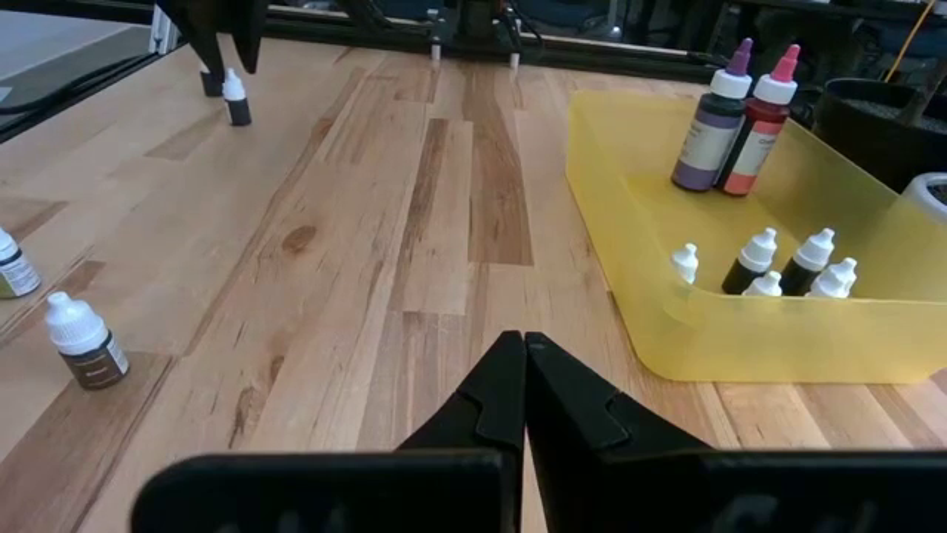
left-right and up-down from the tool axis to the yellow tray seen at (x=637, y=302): 3.0 inches to the right / 2.0 inches down.
